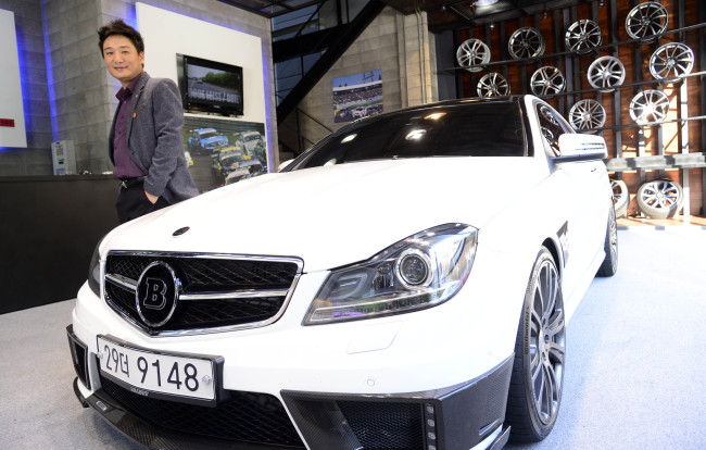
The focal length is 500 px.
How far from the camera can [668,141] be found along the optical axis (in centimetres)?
689

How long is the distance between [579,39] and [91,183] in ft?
21.5

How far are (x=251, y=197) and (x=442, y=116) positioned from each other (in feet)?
3.02

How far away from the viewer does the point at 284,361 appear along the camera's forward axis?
912mm

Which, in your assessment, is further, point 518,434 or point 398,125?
point 398,125

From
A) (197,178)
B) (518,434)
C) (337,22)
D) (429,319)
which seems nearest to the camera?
(429,319)

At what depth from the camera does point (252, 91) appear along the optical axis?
21.6 ft

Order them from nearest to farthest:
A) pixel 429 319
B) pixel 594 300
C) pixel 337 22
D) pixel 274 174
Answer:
pixel 429 319, pixel 274 174, pixel 594 300, pixel 337 22

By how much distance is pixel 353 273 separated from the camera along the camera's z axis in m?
0.96

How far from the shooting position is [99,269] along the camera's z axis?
54.9 inches

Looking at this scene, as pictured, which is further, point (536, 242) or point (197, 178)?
point (197, 178)

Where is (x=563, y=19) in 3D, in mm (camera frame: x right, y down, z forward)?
(3155, -3090, 7508)

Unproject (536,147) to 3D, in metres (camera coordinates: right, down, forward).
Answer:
(0.61, -0.26, 1.67)

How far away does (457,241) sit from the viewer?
1.00 meters

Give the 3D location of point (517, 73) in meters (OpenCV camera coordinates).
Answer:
(2.58, -2.38, 7.85)

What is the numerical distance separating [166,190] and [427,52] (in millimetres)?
6373

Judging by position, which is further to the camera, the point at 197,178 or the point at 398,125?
the point at 197,178

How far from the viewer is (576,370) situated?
1.79m

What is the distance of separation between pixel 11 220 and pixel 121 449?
2504mm

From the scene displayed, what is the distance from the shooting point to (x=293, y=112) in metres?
9.48

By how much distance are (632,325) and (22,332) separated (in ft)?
10.4

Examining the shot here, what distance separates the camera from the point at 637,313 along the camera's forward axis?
245cm

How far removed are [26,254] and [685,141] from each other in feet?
24.9
